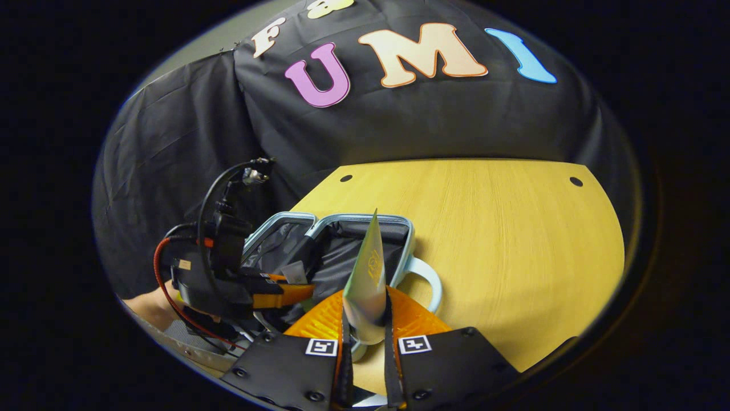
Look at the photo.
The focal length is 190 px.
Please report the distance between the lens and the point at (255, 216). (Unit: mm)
934 mm or so.
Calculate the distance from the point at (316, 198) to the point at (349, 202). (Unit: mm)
I get 180 mm.
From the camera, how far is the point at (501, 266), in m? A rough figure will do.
0.26 m.
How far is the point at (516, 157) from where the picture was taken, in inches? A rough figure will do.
Maybe 19 in.
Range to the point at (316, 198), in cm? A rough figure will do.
Close to 71 cm.
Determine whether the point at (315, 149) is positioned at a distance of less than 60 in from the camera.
Yes.
